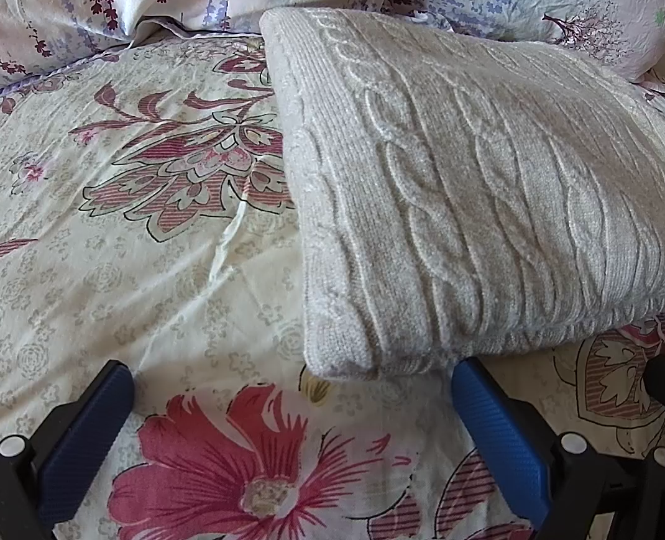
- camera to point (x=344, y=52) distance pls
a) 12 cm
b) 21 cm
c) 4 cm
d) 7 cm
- a)
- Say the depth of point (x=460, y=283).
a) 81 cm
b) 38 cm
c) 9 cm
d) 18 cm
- c)
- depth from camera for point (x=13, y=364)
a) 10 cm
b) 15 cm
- a)
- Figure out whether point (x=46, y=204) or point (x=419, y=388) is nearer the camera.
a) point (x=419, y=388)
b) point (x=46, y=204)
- a)
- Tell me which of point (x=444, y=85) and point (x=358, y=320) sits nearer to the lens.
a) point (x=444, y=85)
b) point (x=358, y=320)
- b)
